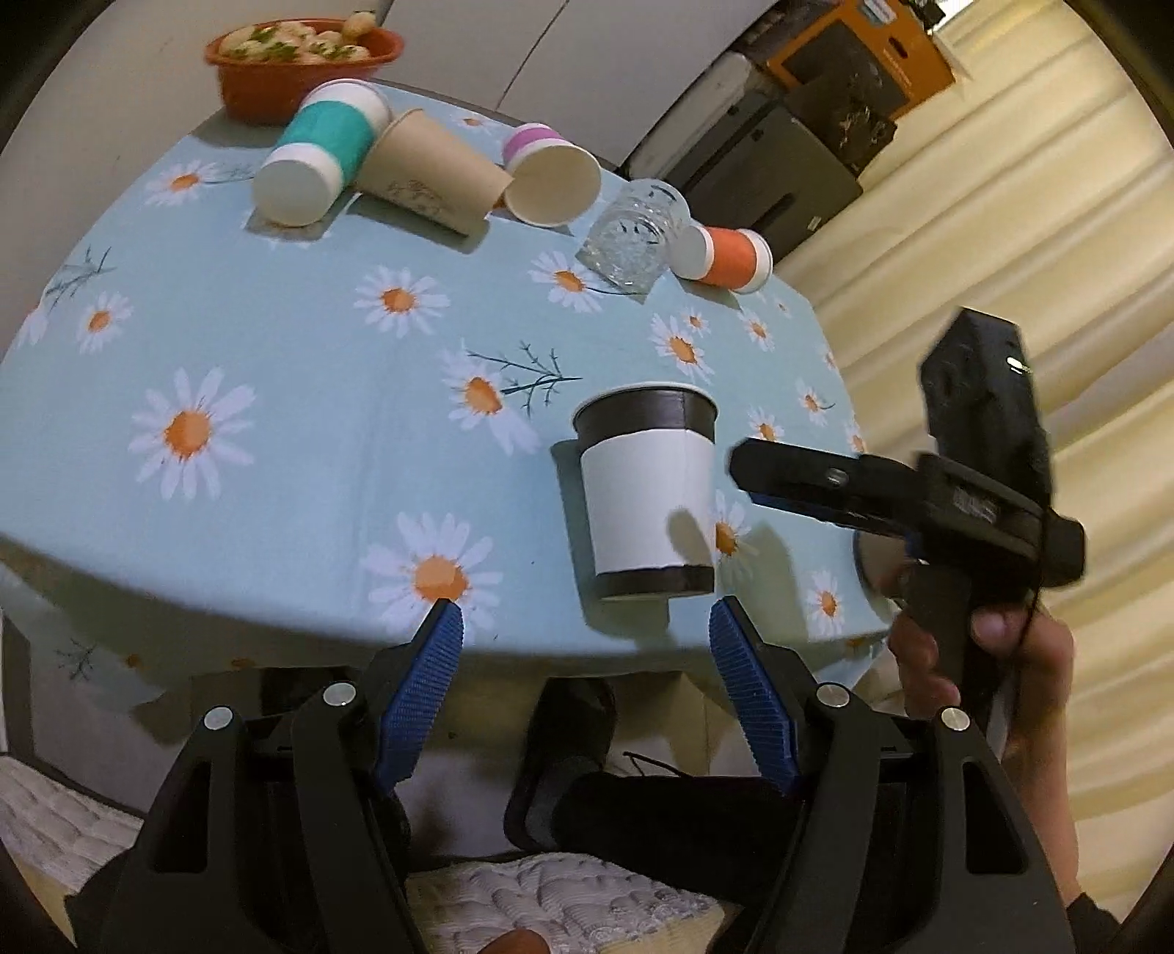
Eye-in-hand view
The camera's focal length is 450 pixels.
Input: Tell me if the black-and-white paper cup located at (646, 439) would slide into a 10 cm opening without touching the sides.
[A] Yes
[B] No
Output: A
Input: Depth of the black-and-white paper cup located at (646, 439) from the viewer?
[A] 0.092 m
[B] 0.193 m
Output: B
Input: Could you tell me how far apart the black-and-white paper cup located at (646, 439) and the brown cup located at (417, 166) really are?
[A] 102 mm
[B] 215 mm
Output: B
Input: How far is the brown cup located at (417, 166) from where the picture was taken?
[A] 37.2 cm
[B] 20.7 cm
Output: B
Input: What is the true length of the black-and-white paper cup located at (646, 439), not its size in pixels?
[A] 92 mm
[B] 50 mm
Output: A
